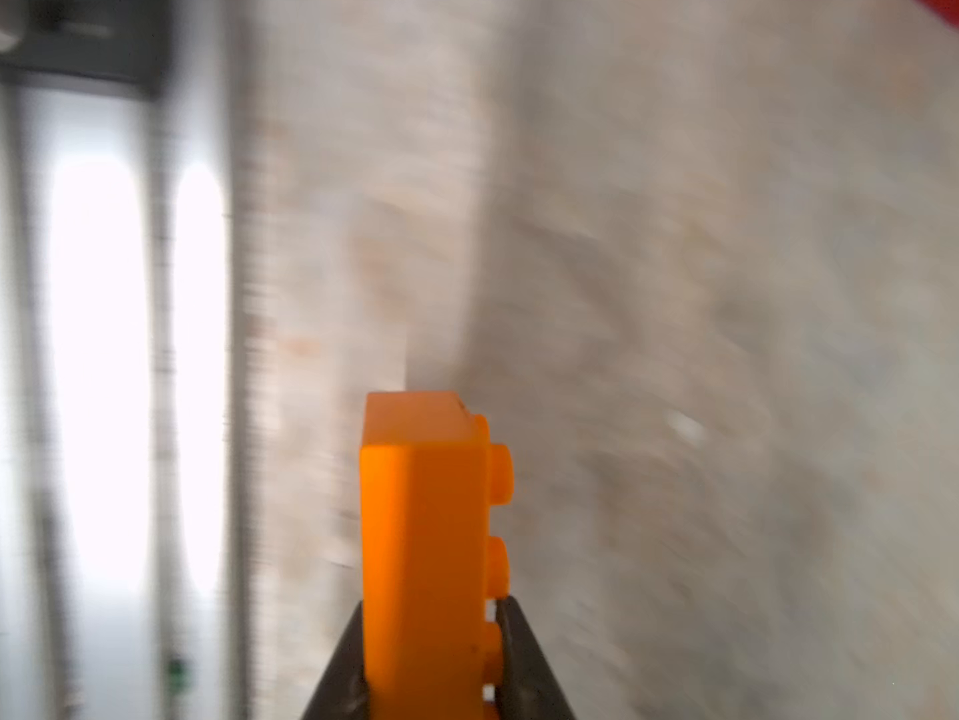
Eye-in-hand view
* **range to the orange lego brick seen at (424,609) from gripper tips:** 38 millimetres
